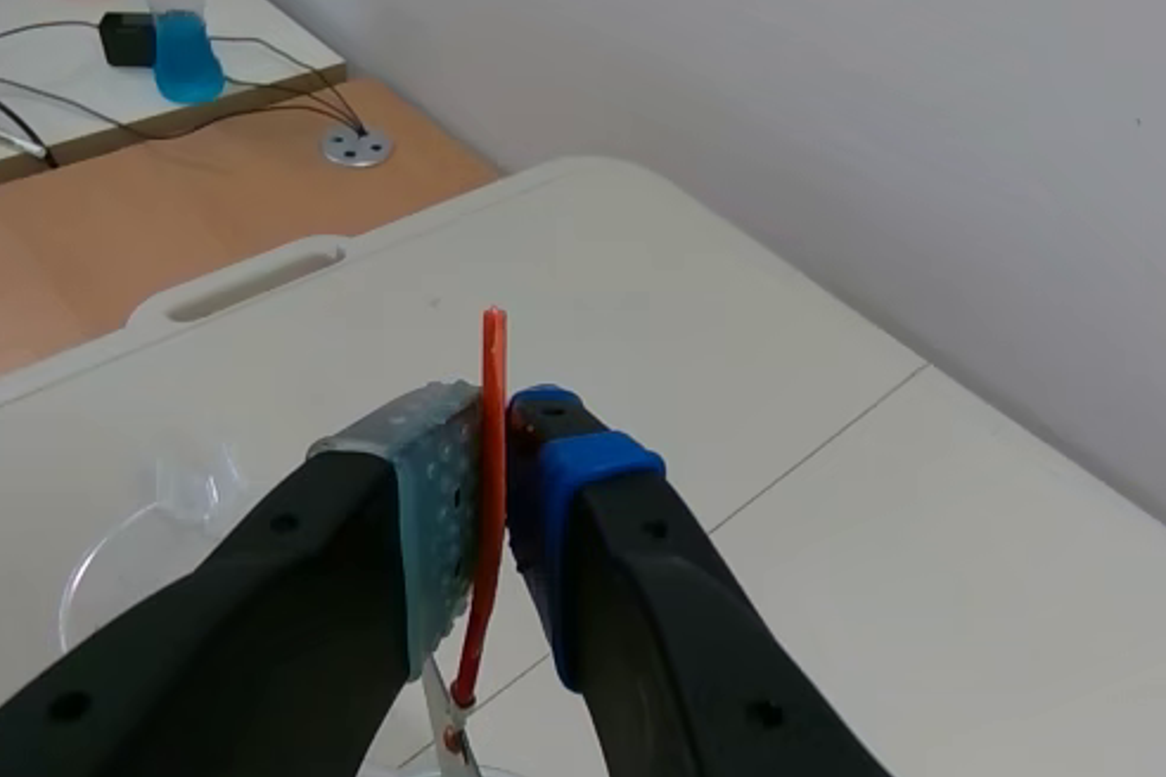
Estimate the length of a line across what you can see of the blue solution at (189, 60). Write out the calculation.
Actual span ≈ 8.9 cm
Edges: (189, 13), (189, 103)
Span in pixels = 103 − 13 = 90 px
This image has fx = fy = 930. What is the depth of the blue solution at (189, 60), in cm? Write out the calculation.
Distance from the camera = focal length × actual span ÷ span in pixels = 930 × 8.9 ÷ 90 = 92.0 cm
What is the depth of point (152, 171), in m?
0.89
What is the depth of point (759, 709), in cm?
6.7
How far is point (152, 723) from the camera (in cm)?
6.3
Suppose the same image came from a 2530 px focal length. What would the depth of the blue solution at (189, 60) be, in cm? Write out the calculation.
Distance from the camera = focal length × actual span ÷ span in pixels = 2530 × 8.9 ÷ 90 = 250.2 cm
